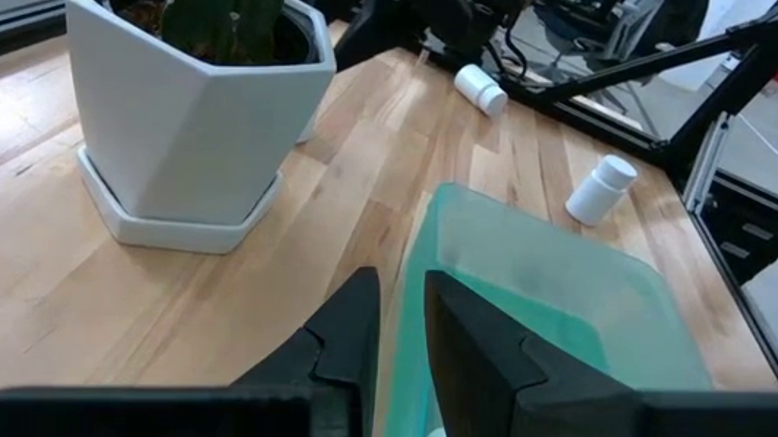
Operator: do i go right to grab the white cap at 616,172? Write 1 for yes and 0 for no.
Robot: 1
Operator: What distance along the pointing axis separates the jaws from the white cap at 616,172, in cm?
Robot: 35.8
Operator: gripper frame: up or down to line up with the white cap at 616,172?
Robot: down
